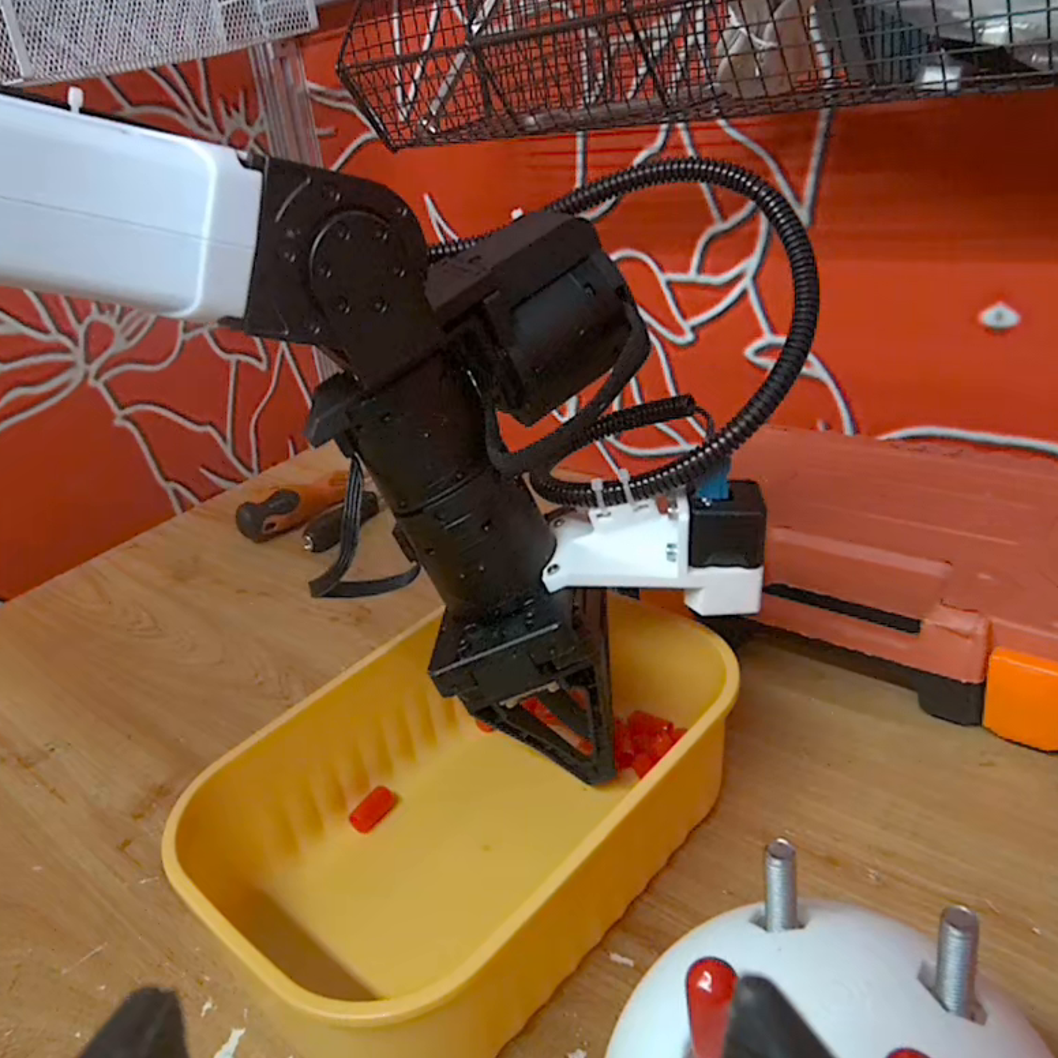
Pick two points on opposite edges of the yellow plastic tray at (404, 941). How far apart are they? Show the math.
Actual size ≈ 16.8 cm
Opposite edges: (327, 686), (604, 930)
Apparent size = √((604 - 327)² + (930 - 686)²) = 369 px
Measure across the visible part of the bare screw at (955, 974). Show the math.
Actual size ≈ 2.4 cm
Opposite edges: (954, 1013), (959, 905)
Apparent size = √((959 - 954)² + (1013 - 905)²) = 108 px
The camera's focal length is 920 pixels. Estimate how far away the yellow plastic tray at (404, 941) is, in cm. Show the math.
Depth = focal length · actual size / apparent size = 920 · 16.8 / 369 = 41.9 cm
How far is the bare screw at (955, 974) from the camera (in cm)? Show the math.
Depth = focal length · actual size / apparent size = 920 · 2.4 / 108 = 20.4 cm
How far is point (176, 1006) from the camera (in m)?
0.090
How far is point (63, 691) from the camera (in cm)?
61.9
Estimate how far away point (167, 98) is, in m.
0.833
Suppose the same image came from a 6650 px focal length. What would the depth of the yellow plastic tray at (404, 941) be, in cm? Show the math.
Depth = focal length · actual size / apparent size = 6650 · 16.8 / 369 = 302.8 cm
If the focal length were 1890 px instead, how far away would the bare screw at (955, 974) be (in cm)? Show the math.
Depth = focal length · actual size / apparent size = 1890 · 2.4 / 108 = 42.0 cm
